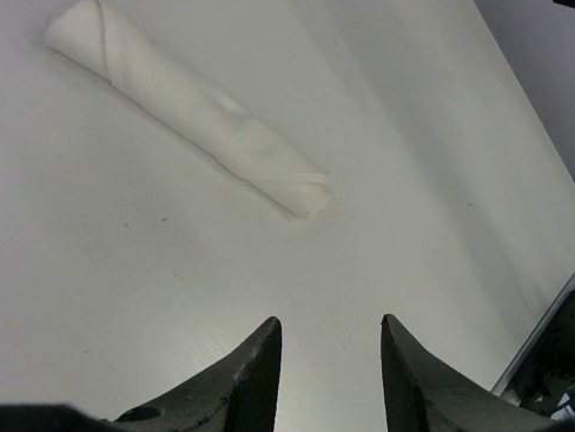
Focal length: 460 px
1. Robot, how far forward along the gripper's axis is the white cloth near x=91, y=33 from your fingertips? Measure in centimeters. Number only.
27.1
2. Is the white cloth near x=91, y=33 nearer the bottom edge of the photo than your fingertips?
no
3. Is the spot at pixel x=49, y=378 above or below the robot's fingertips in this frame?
below
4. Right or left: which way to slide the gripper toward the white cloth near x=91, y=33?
left
